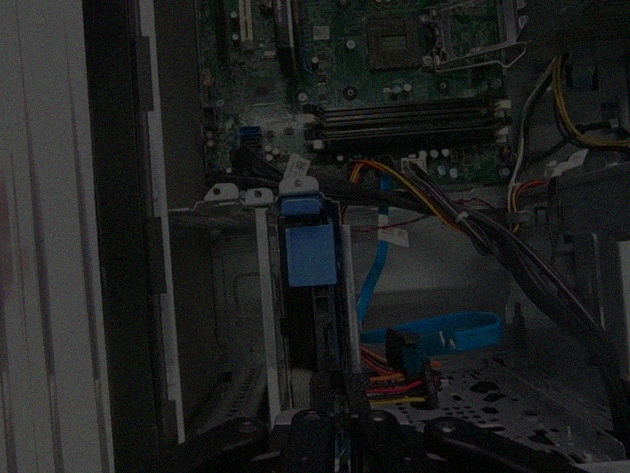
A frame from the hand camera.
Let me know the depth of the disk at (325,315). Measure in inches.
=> 7.0 inches.
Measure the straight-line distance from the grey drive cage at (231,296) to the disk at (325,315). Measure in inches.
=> 6.6 inches.
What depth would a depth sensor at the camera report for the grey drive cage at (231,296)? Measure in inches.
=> 12.9 inches.
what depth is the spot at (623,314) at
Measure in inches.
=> 6.6 inches.
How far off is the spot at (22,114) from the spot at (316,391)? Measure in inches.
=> 14.1 inches.
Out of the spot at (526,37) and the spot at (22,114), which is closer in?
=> The spot at (526,37).
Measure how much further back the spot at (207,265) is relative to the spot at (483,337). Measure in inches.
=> 4.9 inches.
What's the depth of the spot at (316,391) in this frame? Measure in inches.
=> 5.6 inches.
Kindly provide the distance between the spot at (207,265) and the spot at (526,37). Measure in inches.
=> 11.8 inches.
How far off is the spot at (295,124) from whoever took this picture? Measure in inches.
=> 12.4 inches.
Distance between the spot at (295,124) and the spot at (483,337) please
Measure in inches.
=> 8.4 inches.
